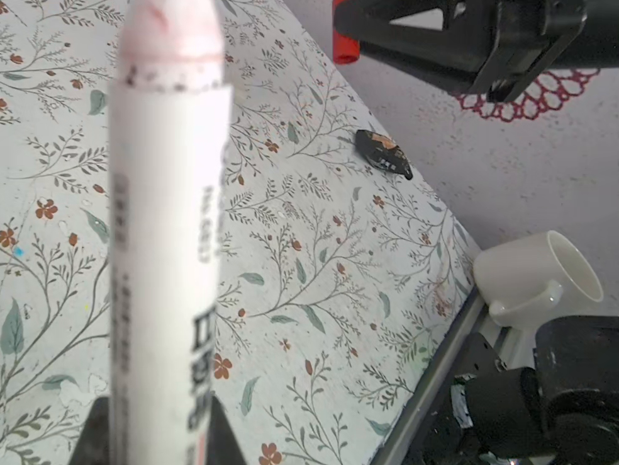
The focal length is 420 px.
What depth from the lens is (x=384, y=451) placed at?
407 mm

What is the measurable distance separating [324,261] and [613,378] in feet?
0.675

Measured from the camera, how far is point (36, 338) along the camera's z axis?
9.16 inches

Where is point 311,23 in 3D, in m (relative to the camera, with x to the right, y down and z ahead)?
(0.004, -0.342, 0.751)

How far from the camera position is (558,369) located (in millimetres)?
410

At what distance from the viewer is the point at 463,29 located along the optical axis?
0.795 ft

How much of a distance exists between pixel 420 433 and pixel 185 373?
41.2 centimetres

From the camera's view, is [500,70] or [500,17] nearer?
[500,17]

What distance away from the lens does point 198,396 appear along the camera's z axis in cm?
6.5

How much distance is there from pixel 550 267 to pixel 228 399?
16.08 inches

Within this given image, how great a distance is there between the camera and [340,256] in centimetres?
48.3

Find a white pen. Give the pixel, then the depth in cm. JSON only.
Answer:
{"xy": [167, 229], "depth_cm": 5.2}

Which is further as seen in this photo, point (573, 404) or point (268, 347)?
point (573, 404)

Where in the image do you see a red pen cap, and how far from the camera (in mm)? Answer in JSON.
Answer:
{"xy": [345, 50], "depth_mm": 269}

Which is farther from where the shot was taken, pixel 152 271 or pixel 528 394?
pixel 528 394

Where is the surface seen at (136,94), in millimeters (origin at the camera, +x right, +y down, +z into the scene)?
(-20, -15, 46)

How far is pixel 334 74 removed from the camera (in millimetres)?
682

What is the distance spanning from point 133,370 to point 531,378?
45.6 centimetres

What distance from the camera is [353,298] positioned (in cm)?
46.6
